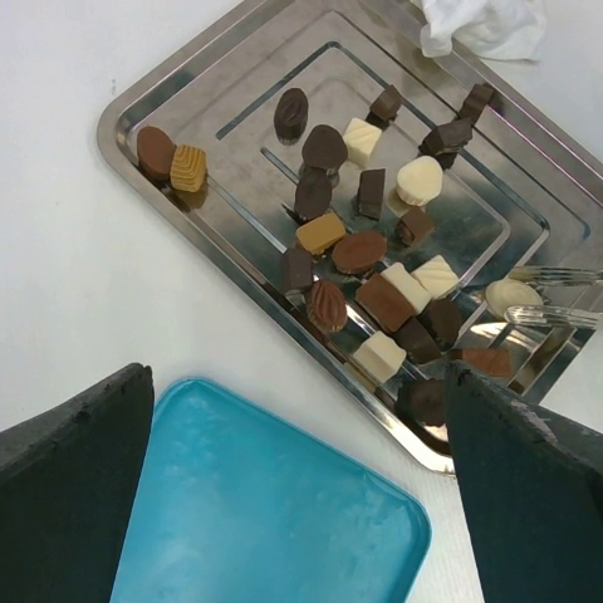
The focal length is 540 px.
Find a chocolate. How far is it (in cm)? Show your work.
Location: (359, 250)
Endpoints: (339, 271), (377, 233)
Apparent size = sqrt((377 - 339)**2 + (271 - 233)**2) = 54 px
Actual size ~ 3.7 cm
Depth = focal length * actual size / apparent size = 540 * 3.7 / 54 = 37.0 cm
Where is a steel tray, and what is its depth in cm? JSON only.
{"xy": [533, 206], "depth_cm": 39.7}
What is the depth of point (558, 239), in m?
0.392
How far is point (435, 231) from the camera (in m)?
0.385
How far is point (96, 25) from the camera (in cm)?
40.2
